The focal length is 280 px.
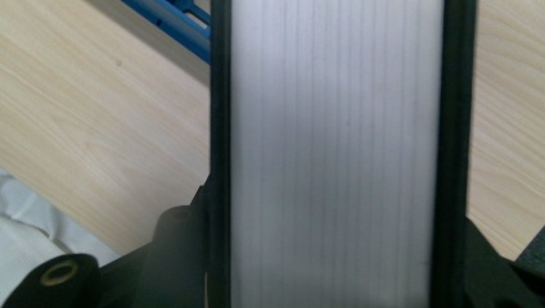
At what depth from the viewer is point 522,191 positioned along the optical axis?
243 mm

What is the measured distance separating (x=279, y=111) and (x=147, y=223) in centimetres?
25.3

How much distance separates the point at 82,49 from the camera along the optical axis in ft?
0.850

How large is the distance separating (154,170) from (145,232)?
2.43 inches

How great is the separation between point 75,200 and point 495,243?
1.288 feet

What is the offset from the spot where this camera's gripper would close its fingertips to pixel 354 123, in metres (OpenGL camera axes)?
(0.007, 0.012, 0.057)

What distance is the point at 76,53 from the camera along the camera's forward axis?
260 mm

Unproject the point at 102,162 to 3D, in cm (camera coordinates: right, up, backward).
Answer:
(-16.2, -0.8, -26.5)

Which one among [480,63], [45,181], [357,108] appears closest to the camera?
[357,108]

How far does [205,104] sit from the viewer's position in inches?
10.04

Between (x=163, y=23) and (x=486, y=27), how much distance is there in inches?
10.96

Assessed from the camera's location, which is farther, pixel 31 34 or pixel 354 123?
pixel 31 34

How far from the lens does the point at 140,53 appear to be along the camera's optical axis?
256mm

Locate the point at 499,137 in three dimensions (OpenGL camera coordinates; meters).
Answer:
(0.198, 0.014, -0.241)

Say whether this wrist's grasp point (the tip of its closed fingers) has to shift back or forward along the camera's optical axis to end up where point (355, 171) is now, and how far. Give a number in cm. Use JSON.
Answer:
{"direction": "back", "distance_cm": 5.6}

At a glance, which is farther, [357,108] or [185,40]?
[185,40]

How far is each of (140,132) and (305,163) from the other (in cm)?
24.2

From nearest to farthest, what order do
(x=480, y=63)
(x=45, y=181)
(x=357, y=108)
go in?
(x=357, y=108)
(x=480, y=63)
(x=45, y=181)

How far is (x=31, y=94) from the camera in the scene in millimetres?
264

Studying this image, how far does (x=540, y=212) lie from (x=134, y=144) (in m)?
0.370

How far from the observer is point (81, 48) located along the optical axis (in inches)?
10.20

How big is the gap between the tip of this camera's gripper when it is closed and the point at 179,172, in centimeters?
17.6

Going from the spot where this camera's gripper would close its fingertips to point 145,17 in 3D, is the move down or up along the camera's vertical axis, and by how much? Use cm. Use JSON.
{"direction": "up", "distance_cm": 12.9}

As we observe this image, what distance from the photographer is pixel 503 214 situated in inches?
9.68

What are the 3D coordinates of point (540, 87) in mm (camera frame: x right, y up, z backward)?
(229, 56, -237)

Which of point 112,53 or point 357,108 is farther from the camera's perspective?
point 112,53

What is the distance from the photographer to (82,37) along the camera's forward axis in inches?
10.17
